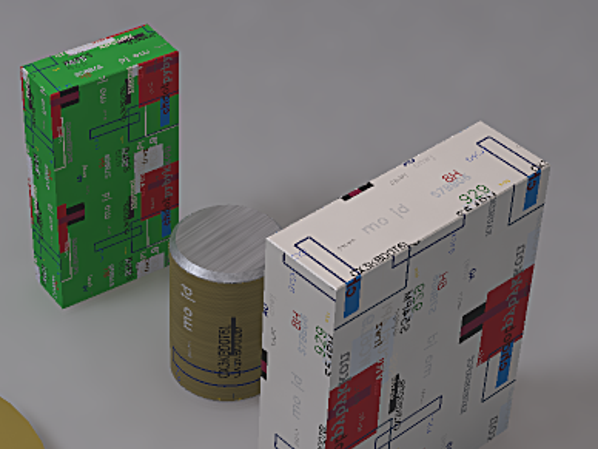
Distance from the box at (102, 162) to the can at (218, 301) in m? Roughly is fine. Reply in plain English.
The straight-line distance between the can at (218, 301) and the box at (102, 162) is 0.13m.
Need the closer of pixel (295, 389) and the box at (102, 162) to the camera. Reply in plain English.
Of the box at (102, 162) and pixel (295, 389), the one nearer the lens is pixel (295, 389).
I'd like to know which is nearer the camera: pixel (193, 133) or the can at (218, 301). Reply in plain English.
Looking at pixel (193, 133) and the can at (218, 301), the camera sits closer to the can at (218, 301).
